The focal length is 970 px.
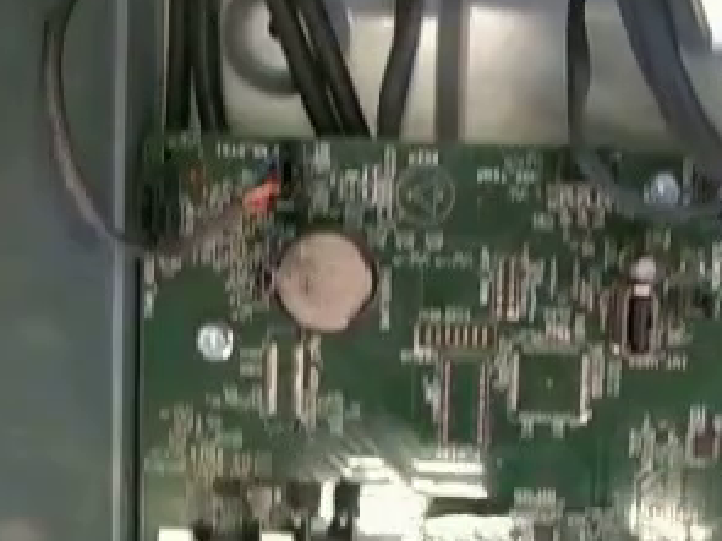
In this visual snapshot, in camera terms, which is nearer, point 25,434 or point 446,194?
point 25,434

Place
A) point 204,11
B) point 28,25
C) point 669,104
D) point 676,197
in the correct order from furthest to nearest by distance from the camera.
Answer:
1. point 204,11
2. point 676,197
3. point 28,25
4. point 669,104

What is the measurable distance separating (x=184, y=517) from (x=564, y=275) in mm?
99

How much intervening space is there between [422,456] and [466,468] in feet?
0.033

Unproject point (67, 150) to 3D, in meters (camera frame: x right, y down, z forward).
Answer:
(-0.050, -0.021, 0.174)

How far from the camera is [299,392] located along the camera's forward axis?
0.216m

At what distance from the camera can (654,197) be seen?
0.204 metres

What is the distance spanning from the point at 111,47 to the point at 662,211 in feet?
0.391

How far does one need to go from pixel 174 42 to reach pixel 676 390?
13.7 cm

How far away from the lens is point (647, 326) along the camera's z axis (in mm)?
193

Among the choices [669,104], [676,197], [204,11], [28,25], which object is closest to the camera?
[669,104]

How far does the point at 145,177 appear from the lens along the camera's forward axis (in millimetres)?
210

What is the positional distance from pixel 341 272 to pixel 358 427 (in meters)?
0.035

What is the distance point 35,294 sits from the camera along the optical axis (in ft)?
0.570

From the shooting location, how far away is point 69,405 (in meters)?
0.191

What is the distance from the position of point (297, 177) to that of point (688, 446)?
0.104m

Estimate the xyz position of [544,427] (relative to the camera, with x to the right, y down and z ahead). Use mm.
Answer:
(41, 35, 211)

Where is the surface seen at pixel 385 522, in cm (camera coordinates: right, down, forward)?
(0.6, 5.6, 21.6)

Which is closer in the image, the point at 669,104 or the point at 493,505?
the point at 669,104

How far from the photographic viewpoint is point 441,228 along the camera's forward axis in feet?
0.689

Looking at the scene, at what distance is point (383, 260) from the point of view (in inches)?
8.35

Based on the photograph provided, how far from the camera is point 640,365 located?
20.8 centimetres

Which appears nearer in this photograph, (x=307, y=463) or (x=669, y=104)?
(x=669, y=104)
